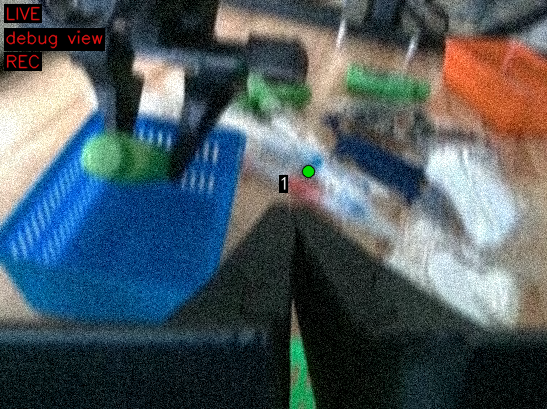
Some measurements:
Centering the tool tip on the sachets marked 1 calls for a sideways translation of 4.1cm to the right.
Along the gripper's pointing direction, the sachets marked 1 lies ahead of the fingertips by 26.4cm.
